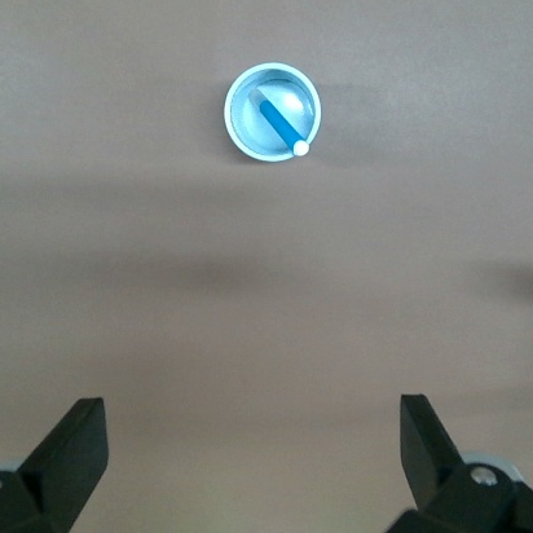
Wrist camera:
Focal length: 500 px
On which side, left or right, of the fingers is the blue marker near column 287, row 132? right
Does the TCP fall short of the blue marker near column 287, row 132 after 700 mm along its heading? no
What vertical offset, in the gripper frame, lies between the blue marker near column 287, row 132 and the gripper's approach axis? 109 mm up
